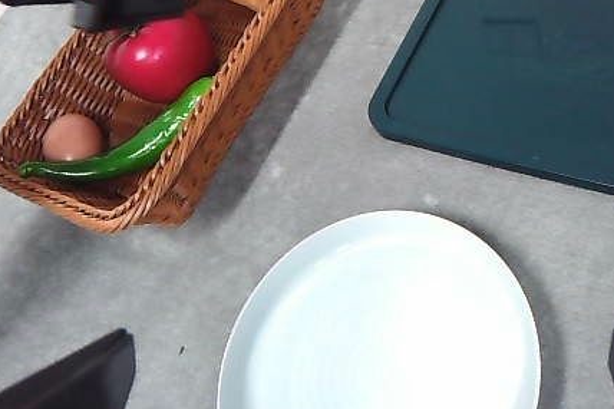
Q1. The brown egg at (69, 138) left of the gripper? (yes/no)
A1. yes

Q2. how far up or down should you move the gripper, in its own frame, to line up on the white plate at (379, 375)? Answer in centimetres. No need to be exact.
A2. down: 15

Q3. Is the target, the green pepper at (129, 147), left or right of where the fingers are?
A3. left

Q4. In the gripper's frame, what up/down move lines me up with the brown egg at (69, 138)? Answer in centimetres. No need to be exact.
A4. down: 7

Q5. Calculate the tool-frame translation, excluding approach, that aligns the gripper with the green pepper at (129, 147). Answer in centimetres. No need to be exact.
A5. left: 18, down: 7

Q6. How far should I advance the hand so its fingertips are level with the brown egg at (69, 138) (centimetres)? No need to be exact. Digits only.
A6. 38

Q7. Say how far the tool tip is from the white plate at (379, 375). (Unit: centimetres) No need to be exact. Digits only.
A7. 24

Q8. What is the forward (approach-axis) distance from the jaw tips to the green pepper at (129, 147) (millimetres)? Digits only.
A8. 347

